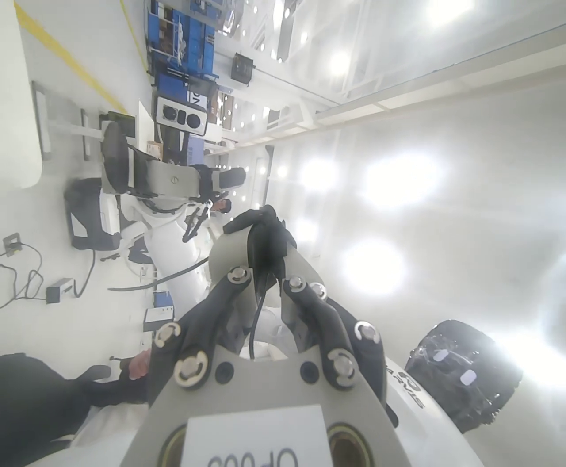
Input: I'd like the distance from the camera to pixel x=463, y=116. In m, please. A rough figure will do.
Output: roughly 3.2 metres
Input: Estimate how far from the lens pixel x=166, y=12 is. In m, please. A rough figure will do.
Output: roughly 3.9 metres
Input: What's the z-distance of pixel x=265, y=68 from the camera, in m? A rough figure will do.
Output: roughly 4.9 metres
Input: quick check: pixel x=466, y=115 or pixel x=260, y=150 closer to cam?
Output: pixel x=466, y=115
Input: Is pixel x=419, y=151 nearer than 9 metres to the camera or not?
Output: yes
